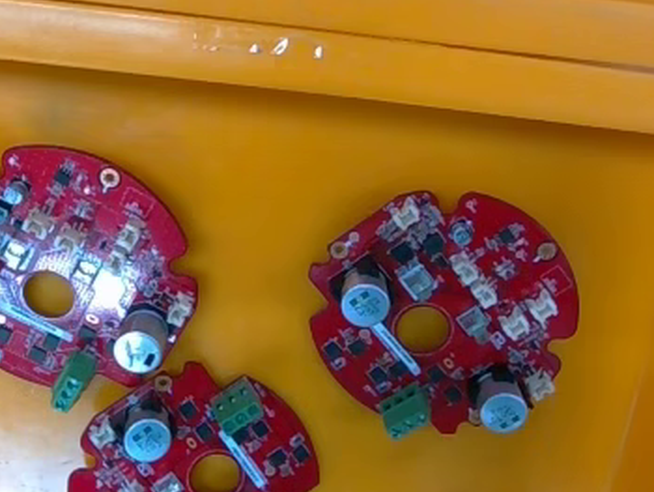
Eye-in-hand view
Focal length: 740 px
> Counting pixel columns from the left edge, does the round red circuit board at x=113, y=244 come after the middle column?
no
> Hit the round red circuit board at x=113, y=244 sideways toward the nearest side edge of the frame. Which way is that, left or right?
left
